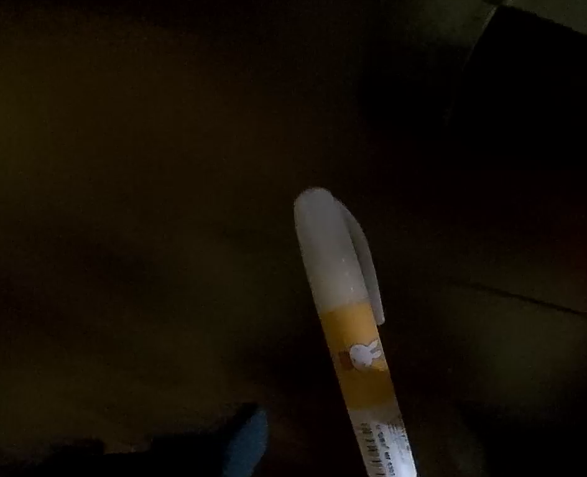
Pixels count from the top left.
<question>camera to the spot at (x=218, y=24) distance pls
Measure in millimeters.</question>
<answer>171 mm</answer>
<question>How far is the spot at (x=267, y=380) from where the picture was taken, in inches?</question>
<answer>6.3 in</answer>
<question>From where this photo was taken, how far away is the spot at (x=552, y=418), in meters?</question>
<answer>0.147 m</answer>
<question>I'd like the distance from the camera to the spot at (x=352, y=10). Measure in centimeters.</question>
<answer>16.4 cm</answer>
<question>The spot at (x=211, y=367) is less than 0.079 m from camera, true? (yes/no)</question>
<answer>No</answer>
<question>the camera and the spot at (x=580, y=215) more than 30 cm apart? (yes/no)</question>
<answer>No</answer>
